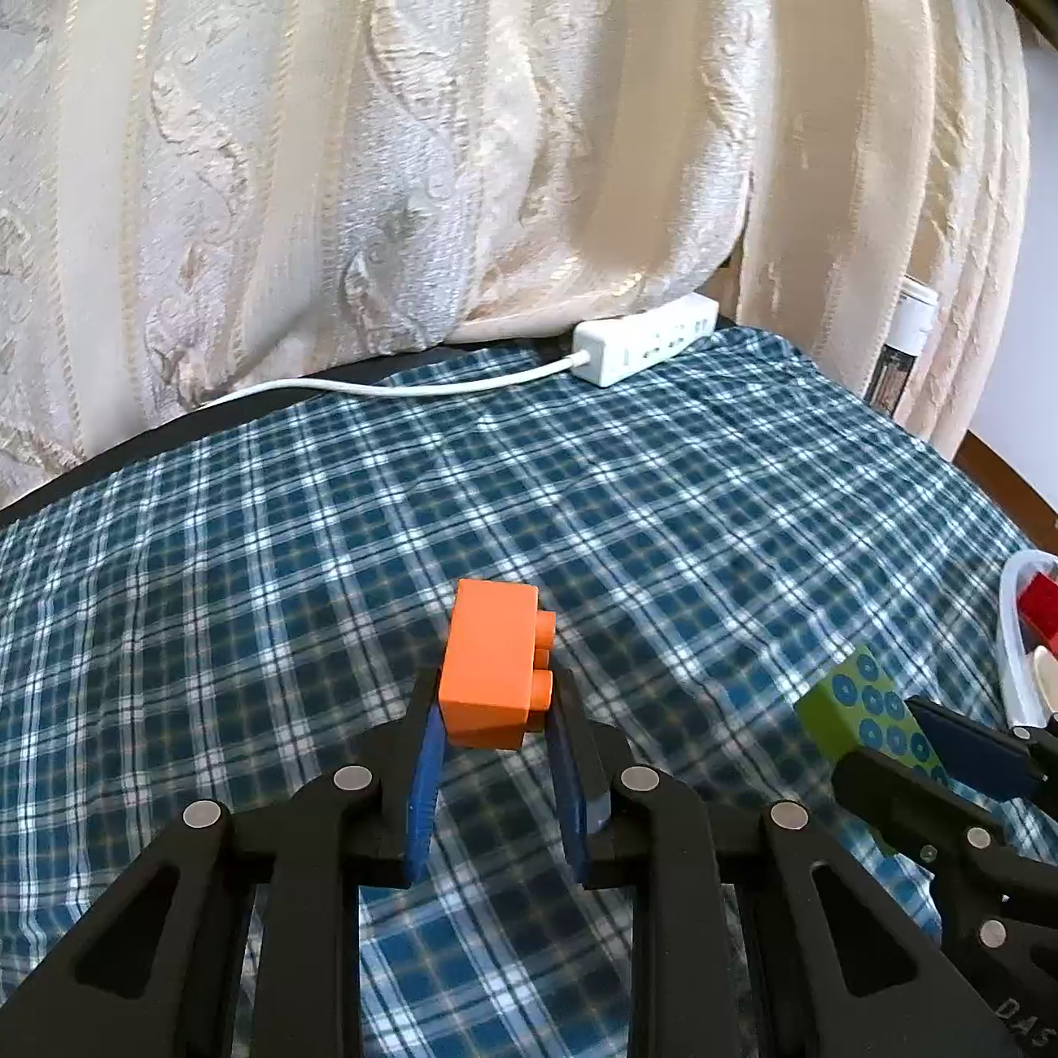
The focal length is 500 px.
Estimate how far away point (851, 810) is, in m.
0.094
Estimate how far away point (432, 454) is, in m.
0.295
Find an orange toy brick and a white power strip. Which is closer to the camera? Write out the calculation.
Orange toy brick: at (497, 681), depth: about 10.2 cm
White power strip: at (623, 347), depth: about 34.0 cm
Comparison: 10.2 < 34.0
Closer to the camera: orange toy brick
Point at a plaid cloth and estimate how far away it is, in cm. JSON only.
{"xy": [198, 626], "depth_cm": 20.7}
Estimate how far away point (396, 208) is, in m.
0.248
